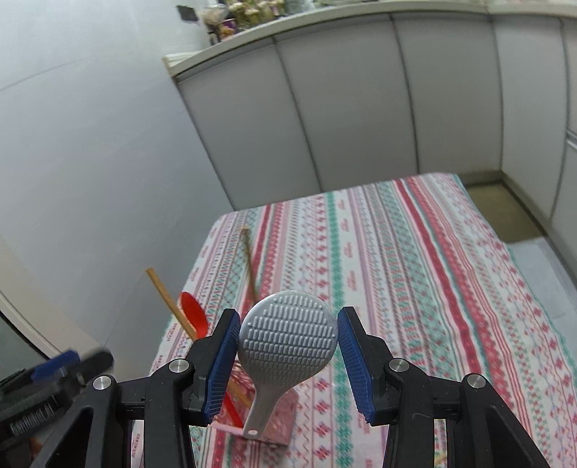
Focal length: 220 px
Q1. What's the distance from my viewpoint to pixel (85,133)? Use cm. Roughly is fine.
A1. 43

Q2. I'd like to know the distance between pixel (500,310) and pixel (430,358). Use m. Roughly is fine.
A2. 0.12

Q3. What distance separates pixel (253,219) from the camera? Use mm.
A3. 600

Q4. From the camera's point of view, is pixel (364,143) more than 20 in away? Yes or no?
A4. yes

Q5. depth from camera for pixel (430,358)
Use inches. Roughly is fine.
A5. 10

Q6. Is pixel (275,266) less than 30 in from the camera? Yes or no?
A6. yes

